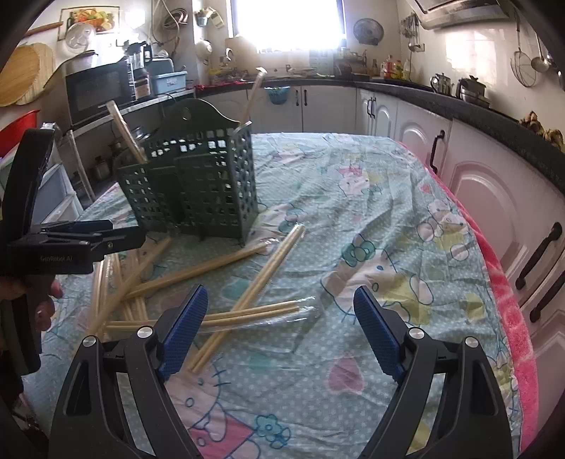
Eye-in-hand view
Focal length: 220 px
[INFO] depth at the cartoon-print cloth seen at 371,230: 24.1 cm.
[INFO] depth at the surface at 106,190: 80.7 cm.
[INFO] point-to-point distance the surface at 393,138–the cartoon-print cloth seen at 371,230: 74.8 cm.
